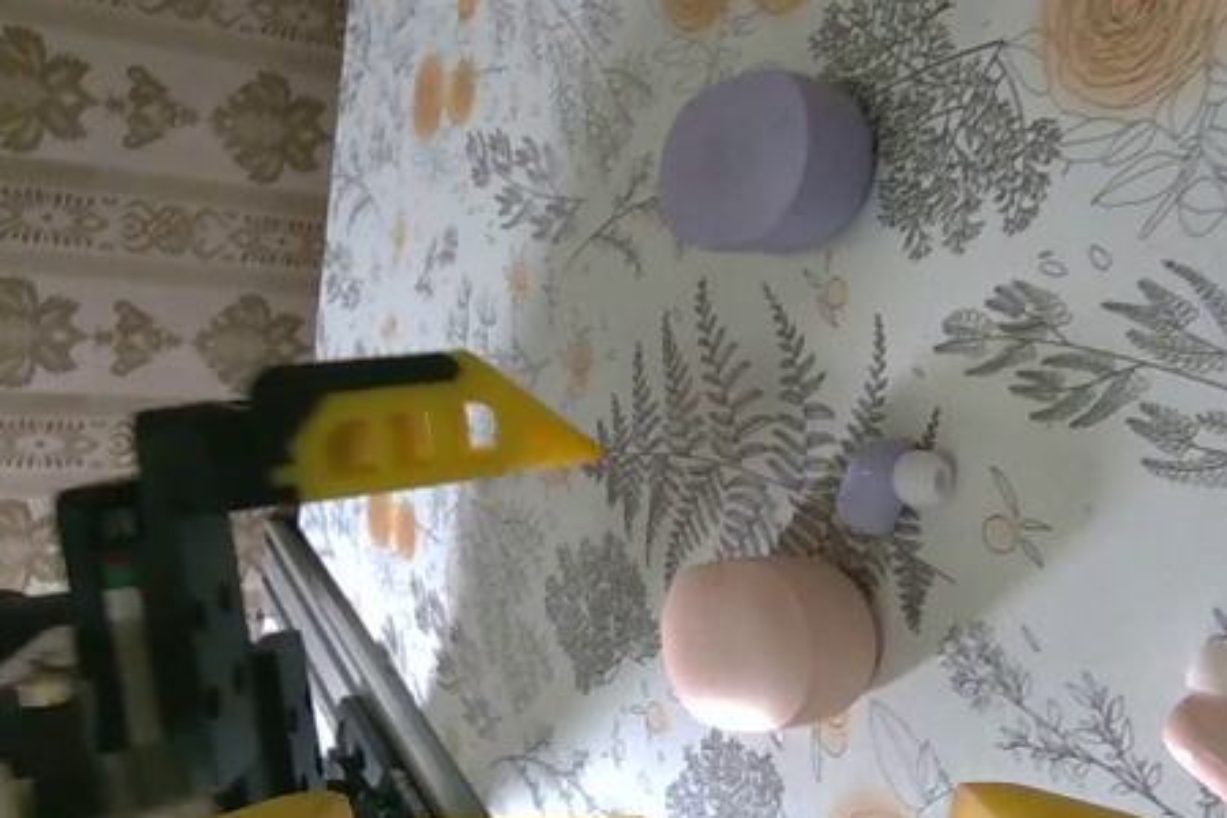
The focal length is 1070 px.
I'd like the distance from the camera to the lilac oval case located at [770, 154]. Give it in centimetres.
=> Close to 24.1cm.
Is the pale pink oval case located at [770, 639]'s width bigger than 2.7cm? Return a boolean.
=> true
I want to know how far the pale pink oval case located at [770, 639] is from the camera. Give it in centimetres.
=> Around 23.9cm.
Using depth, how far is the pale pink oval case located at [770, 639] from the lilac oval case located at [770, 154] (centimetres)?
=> Straight line: 10.9cm.
